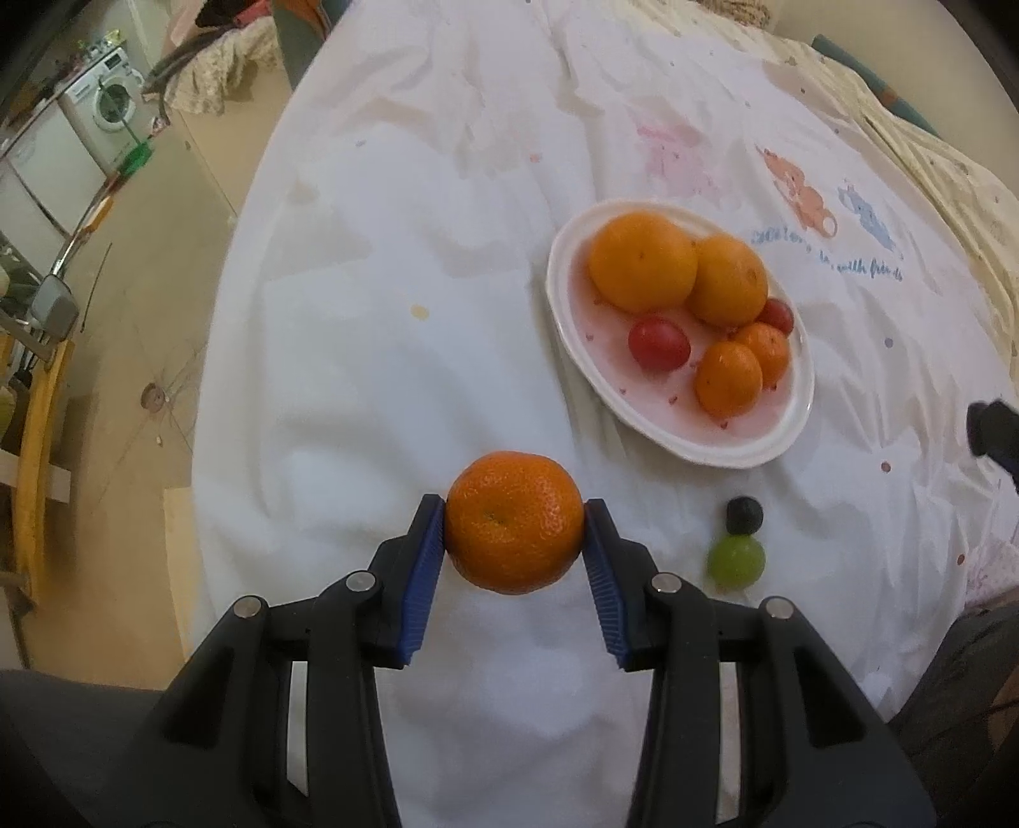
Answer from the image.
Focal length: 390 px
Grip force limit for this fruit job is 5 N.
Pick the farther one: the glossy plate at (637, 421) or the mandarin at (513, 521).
The glossy plate

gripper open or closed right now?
It's closed on an orange citrus fruit, with the jaws held apart by it.

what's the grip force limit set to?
5 N

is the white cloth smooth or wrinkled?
wrinkled

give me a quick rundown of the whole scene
A black two-jaw gripper is holding an orange citrus fruit over a surface covered with a white printed cloth. A plate with more orange fruit and some small red round items is to the right, with a green and a dark round item lying on the cloth below it. A room with a washing machine shows in the background at the upper left.

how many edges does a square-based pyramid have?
A square-based pyramid has eight edges.

